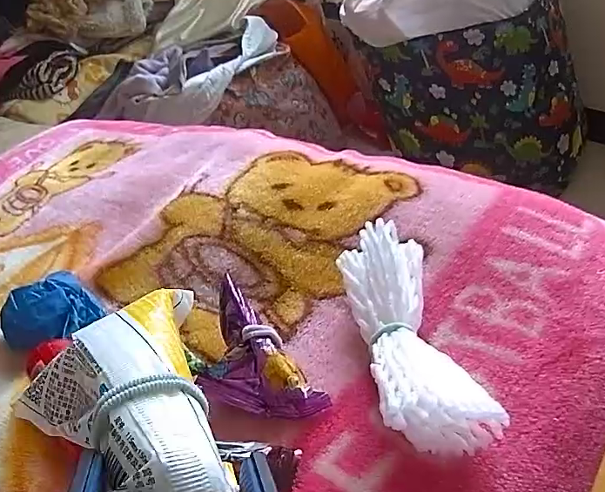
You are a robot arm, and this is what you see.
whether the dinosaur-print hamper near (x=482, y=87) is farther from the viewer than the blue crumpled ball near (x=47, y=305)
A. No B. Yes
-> B
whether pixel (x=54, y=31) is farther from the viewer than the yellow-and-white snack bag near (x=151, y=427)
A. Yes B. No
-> A
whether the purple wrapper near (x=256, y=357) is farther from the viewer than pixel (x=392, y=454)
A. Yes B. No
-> A
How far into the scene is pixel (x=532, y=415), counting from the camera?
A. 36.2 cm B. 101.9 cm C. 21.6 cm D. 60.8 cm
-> C
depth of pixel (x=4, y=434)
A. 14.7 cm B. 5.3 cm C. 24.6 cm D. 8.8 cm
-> C
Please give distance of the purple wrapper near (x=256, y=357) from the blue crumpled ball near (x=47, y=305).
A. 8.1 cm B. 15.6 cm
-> B
